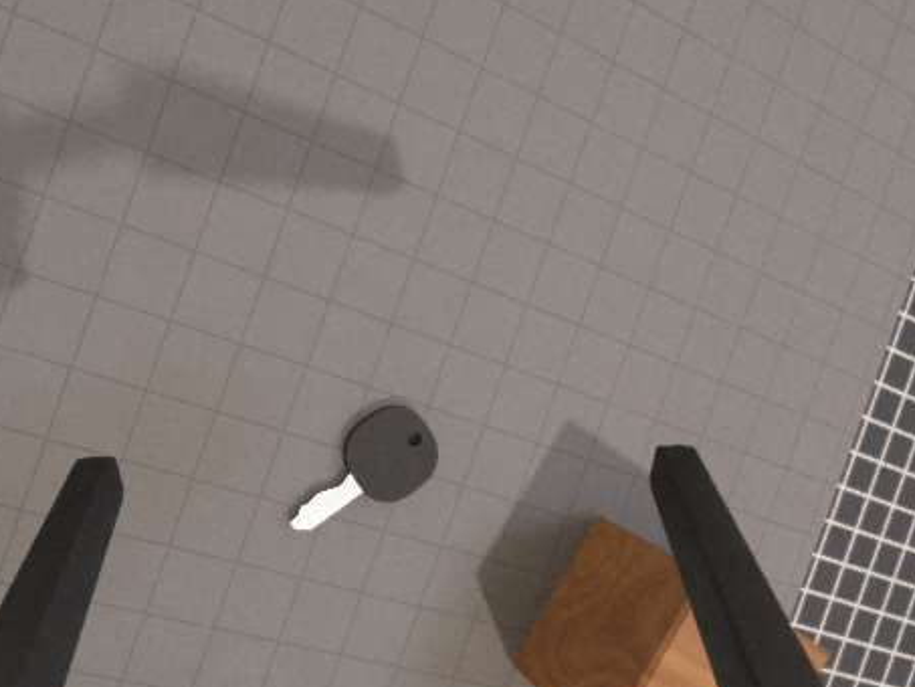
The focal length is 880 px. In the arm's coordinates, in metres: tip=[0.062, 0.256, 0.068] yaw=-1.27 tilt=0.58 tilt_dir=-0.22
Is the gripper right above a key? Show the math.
Key: at (376, 463)
Spot straight below the gripper: (298, 400)
Gap right in the image ≈ 0.019 m
Gap up in the image ≈ -0.019 m
Image right, in the arm's axes = (cos(yaw), sin(yaw)) = (cos(-1.27), sin(-1.27)) = (0.296, -0.955)
Image up, in the arm's axes = (-sin(yaw), cos(yaw)) = (0.955, 0.296)
Move = gap right × image right + gap up × image up = 0.019 × (0.296, -0.955) + (-0.019) × (0.955, 0.296) = (-0.013, -0.024) m
Goal = tip + move = (0.062, 0.256) + (-0.013, -0.024) = (0.049, 0.232) m
Distance to move = √((-0.013)² + (-0.024)²) = 0.027 m
Lined up (within 0.02 m)? 0.027 ≥ 0.02, so no
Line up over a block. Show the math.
Block: at (639, 669)
Spot straight below the gripper: (298, 400)
Gap right in the image ≈ 0.074 m
Gap up in the image ≈ -0.066 m
Image right, in the arm's axes = (cos(yaw), sin(yaw)) = (cos(-1.27), sin(-1.27)) = (0.296, -0.955)
Image up, in the arm's axes = (-sin(yaw), cos(yaw)) = (0.955, 0.296)
Move = gap right × image right + gap up × image up = 0.074 × (0.296, -0.955) + (-0.066) × (0.955, 0.296) = (-0.041, -0.090) m
Goal = tip + move = (0.062, 0.256) + (-0.041, -0.090) = (0.021, 0.166) m
Distance to move = √((-0.041)² + (-0.090)²) = 0.099 m
Already lined up (within 0.02 m)? 0.099 ≥ 0.02, so no
